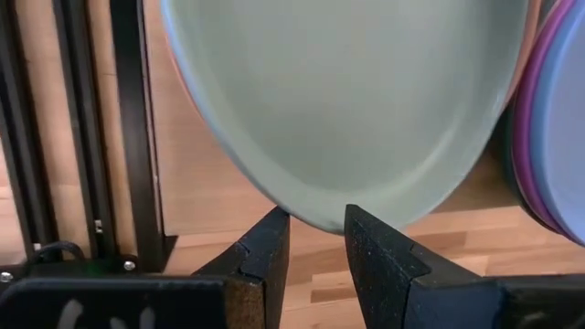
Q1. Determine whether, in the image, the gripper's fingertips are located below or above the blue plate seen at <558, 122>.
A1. below

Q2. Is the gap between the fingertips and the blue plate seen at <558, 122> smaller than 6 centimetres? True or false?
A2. false

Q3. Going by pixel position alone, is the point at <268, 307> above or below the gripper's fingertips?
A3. below

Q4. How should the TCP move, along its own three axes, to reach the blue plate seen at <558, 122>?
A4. right by 12.8 centimetres, then up by 2.5 centimetres, then forward by 5.6 centimetres

